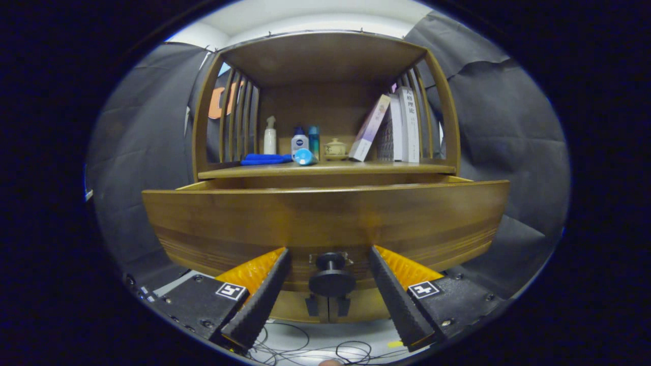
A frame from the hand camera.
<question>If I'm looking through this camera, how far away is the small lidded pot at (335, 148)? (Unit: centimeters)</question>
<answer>Roughly 51.3 centimeters</answer>
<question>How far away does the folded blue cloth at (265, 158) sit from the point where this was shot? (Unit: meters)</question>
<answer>Roughly 0.452 meters</answer>
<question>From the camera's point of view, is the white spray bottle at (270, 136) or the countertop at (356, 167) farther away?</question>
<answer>The white spray bottle</answer>
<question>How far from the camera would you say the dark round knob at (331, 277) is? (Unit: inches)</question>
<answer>Roughly 3.9 inches</answer>
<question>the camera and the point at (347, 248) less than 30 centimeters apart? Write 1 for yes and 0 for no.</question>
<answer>1</answer>
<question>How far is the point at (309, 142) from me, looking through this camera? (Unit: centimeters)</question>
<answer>Roughly 56.9 centimeters</answer>
